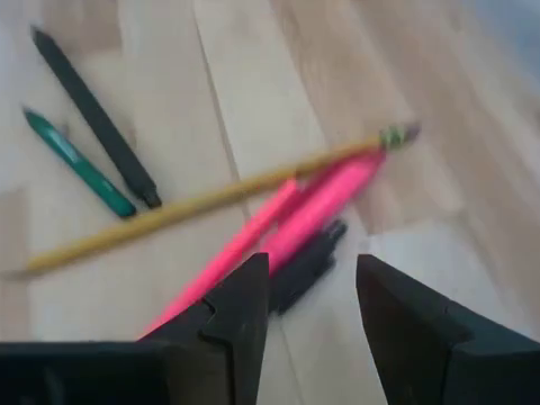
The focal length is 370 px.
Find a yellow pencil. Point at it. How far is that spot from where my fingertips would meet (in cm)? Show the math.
Where the fingertips would meet: at (314, 267), depth ≈ 10.9 cm
Yellow pencil: at (394, 136), depth ≈ 16.6 cm
Forward = object depth − fingertip depth = 16.6 − 10.9 = 5.7 cm
Right of the fingertips ≈ 4.2 cm
Down from the fingertips ≈ -5.0 cm
Total distance = √(forward² + right² + down²) = √(5.7² + 4.2² + (-5.0)²) = 8.7 cm
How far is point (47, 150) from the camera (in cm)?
17.9
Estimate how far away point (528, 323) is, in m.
0.135
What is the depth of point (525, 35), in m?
0.193
